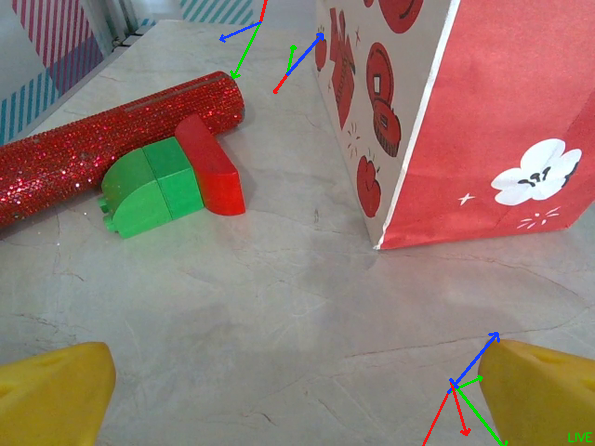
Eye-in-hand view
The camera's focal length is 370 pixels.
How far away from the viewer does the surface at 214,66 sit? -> Approx. 0.335 meters
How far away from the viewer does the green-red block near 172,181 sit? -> Approx. 0.192 meters
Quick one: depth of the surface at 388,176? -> Approx. 0.164 meters
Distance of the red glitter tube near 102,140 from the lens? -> Approx. 0.205 meters
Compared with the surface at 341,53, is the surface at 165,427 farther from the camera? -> No
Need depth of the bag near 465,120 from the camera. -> Approx. 0.129 meters
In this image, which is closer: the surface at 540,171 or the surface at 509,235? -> The surface at 540,171
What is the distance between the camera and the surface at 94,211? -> Approx. 0.214 meters
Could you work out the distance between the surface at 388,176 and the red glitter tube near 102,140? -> Approx. 0.158 meters
